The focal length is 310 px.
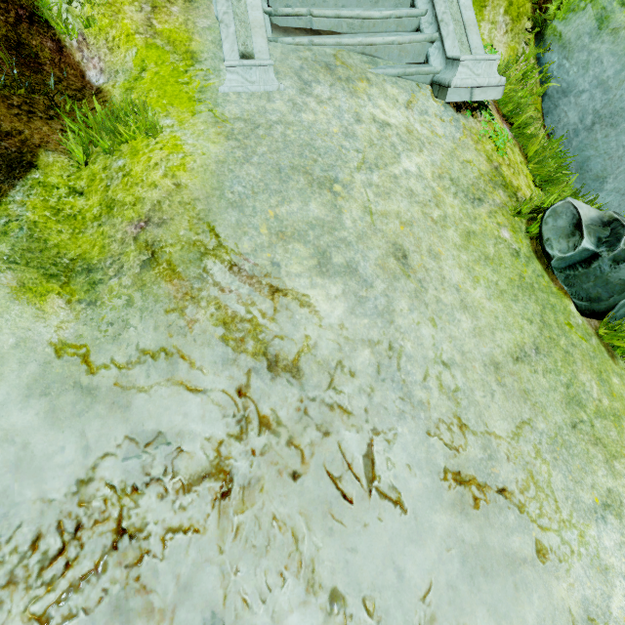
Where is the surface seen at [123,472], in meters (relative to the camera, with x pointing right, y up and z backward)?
(-1.24, -1.04, -2.04)

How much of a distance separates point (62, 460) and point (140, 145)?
2.48m

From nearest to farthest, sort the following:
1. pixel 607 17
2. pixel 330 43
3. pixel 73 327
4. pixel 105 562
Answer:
pixel 105 562 → pixel 73 327 → pixel 330 43 → pixel 607 17

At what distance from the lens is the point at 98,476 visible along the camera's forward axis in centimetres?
202

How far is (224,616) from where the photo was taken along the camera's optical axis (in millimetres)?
1941

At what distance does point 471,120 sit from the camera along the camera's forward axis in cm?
392

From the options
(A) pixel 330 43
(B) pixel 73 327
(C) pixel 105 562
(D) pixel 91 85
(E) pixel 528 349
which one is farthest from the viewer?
(A) pixel 330 43

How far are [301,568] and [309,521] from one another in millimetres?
273

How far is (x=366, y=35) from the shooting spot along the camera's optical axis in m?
3.78

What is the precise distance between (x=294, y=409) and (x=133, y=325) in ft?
4.34

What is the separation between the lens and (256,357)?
7.55 feet

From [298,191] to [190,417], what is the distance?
2038 millimetres

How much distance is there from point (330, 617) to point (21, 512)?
2024 mm

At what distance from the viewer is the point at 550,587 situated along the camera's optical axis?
225 cm

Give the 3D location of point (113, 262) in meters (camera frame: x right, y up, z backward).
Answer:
(-1.51, 0.38, -2.37)

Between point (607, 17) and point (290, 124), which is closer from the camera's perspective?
point (290, 124)

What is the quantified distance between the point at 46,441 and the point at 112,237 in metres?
1.49

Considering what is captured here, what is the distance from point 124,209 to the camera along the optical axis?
2.50m

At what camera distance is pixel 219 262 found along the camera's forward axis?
2.46 m

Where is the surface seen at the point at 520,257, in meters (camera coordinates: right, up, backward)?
(2.27, 0.60, -3.42)

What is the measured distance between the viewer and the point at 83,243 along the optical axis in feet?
7.91

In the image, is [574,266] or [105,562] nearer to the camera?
[105,562]
